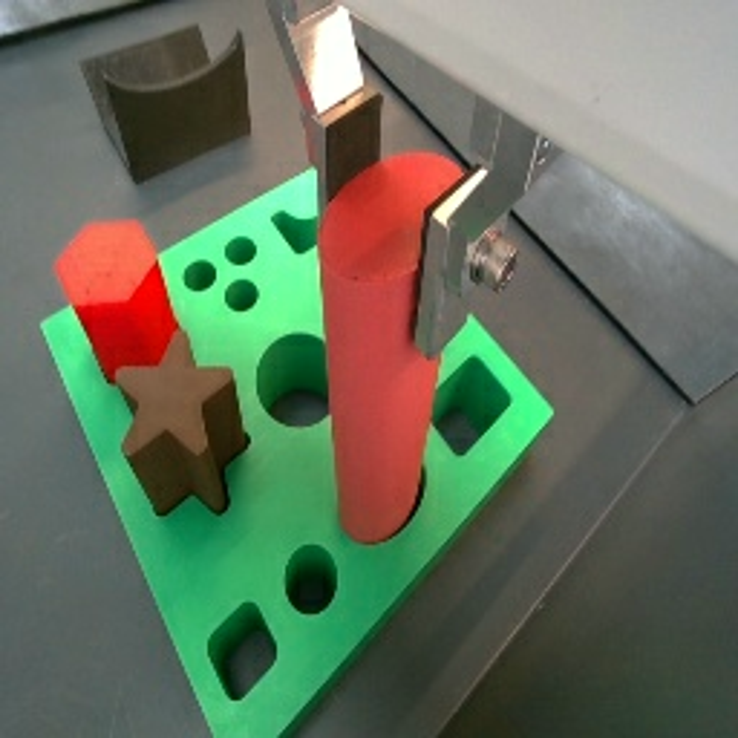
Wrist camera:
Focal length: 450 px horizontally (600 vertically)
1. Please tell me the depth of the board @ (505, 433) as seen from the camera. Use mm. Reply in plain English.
From where the picture was taken, the board @ (505, 433) is about 273 mm away.
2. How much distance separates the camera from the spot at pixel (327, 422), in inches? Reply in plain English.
Relative to the camera, the spot at pixel (327, 422) sits at a depth of 10.4 in.
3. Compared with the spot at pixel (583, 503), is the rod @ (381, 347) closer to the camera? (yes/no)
yes
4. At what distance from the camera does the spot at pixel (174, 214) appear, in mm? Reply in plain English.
The distance between the lens and the spot at pixel (174, 214) is 397 mm.
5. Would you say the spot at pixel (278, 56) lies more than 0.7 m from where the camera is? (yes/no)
no
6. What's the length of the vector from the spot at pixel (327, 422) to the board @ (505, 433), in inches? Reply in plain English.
The Euclidean distance from the spot at pixel (327, 422) to the board @ (505, 433) measures 4.3 in.
